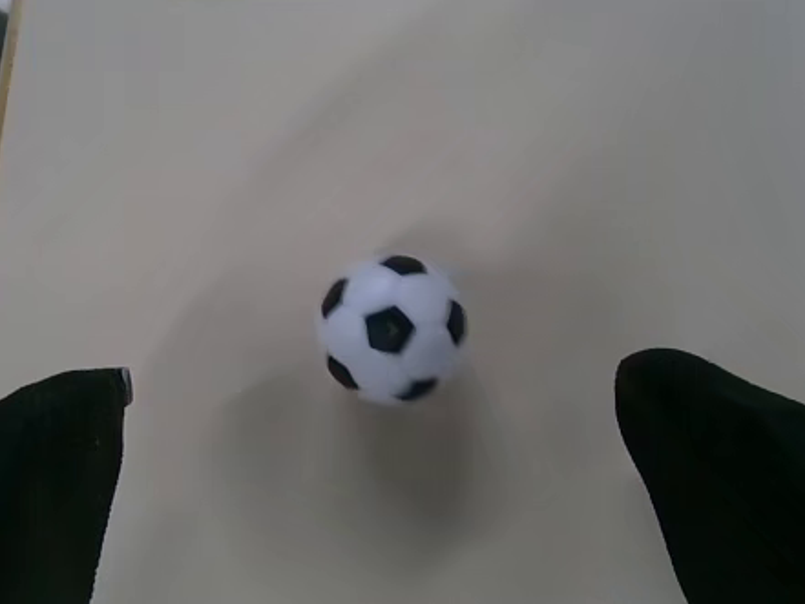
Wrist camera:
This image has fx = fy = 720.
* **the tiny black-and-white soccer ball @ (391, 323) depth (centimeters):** 10.5
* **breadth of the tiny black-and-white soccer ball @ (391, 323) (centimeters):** 2.2
